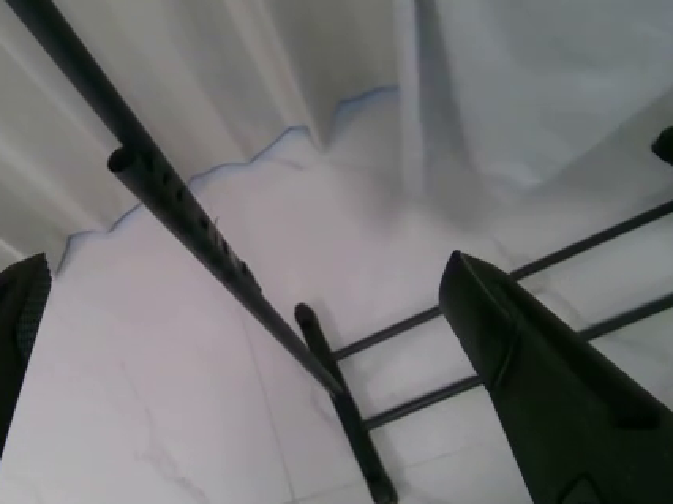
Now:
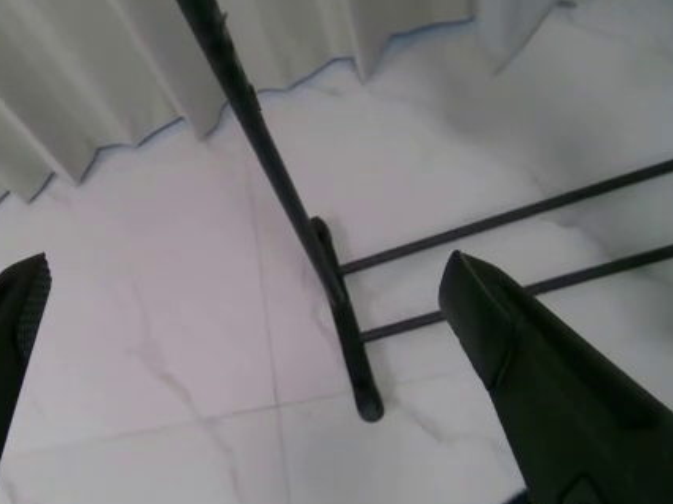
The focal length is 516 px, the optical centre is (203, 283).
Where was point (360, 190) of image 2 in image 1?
[338, 267]
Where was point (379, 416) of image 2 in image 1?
[394, 502]
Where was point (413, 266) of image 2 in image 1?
[400, 345]
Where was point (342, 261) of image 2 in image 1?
[333, 348]
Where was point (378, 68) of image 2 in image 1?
[333, 137]
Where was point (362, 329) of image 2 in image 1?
[364, 416]
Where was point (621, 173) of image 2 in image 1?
[578, 235]
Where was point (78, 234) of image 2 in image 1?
[63, 332]
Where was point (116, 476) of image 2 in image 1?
out of view
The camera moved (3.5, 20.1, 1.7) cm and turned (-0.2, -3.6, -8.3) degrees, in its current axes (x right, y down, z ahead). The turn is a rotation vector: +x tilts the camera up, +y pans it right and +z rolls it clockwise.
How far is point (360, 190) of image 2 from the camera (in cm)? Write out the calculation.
Same point in image 1: (338, 267)
Lens distortion: small
Corrected for the turn = (338, 267) rotated by (0.2, 3.6, 8.3) degrees = (374, 287)
Shift in y = 287 - 190 = 97 px
Pixels from centre = 287 - 283 = 4 px
Depth = (focal length · move down - pixels from centre · move ahead) / shift = (516 · 20.1 - 4 · 1.7) / 97 = (10371.6 - 6.8) / 97 = 10364.8 / 97 = 106.9 cm
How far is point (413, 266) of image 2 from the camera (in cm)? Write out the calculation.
Same point in image 1: (400, 345)
Lens distortion: small
Corrected for the turn = (400, 345) rotated by (0.2, 3.6, 8.3) degrees = (427, 376)
Shift in y = 376 - 266 = 110 px
Pixels from centre = 376 - 283 = 93 px
Depth = (focal length · move down - pixels from centre · move ahead) / shift = (516 · 20.1 - 93 · 1.7) / 110 = (10371.6 - 158.1) / 110 = 10213.5 / 110 = 92.8 cm
